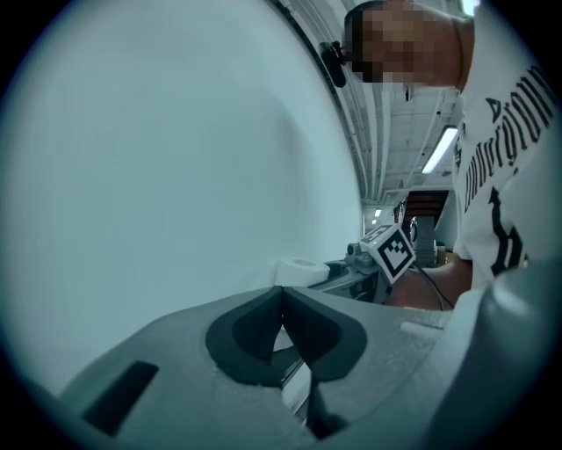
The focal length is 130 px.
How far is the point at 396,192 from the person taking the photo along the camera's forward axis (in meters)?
2.956

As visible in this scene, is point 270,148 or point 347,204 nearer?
point 270,148

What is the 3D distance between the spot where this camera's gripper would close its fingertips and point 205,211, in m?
0.131

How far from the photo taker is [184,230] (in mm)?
132

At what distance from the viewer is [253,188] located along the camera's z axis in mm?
218

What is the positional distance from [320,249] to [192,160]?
1.583 ft

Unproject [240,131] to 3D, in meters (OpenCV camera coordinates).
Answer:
(-0.068, -0.154, 0.190)

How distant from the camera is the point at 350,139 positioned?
149.6cm

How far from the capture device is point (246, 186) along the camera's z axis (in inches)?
8.12

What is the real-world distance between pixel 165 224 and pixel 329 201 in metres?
0.627

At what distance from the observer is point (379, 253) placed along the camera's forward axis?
0.596ft

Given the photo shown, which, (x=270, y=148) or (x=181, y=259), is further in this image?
(x=270, y=148)

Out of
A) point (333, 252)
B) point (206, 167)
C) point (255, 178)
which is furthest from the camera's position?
point (333, 252)

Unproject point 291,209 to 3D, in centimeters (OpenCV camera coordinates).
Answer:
(2.4, -3.4, 31.9)

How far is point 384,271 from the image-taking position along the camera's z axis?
6.99 inches

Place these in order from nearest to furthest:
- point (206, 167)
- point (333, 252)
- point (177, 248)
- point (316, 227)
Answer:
point (177, 248) < point (206, 167) < point (316, 227) < point (333, 252)

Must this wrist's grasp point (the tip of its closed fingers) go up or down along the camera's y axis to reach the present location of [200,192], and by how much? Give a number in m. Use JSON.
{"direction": "up", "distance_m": 0.092}

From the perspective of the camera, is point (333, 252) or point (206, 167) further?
point (333, 252)

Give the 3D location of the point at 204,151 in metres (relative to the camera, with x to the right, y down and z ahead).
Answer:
(-0.100, -0.094, 0.146)

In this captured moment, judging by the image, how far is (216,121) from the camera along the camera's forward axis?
0.503 feet

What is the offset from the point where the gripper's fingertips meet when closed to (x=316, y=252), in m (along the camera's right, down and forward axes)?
(0.121, 0.053, 0.357)

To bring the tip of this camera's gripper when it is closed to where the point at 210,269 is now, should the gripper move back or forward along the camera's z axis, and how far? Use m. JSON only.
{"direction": "forward", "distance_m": 0.046}

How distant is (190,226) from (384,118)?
5.895 ft

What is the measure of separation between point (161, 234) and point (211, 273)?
0.079 metres

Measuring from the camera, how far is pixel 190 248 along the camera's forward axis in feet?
0.447

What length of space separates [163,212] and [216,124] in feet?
0.465

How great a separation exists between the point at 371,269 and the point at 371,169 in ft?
8.889
